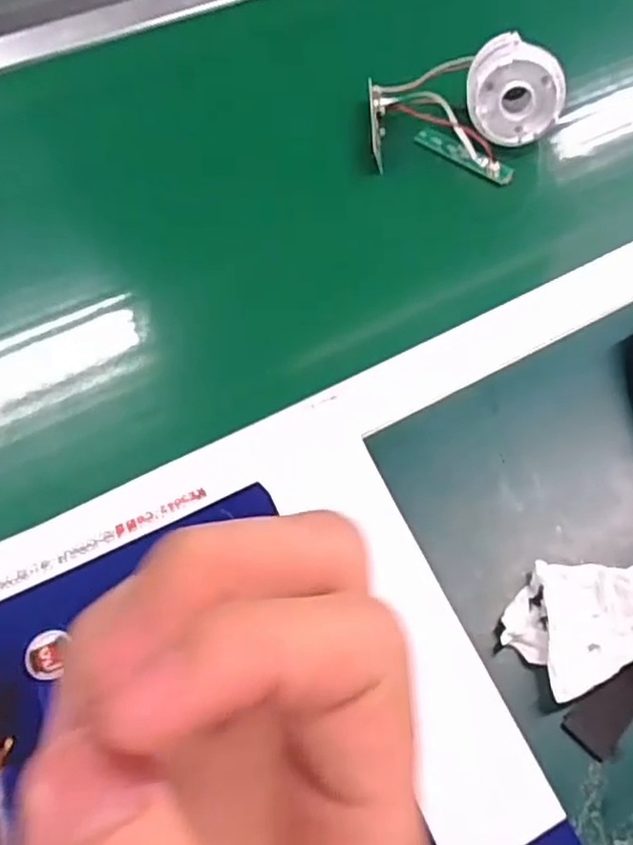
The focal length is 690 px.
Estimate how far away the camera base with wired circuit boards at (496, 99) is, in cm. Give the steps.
Opposite edges: (367, 97), (566, 97)
True size ≈ 14.6 cm
Size in the image = 566 − 367 = 199 px
Depth = focal length × true size / size in the image = 690 × 14.6 / 199 = 50.6 cm
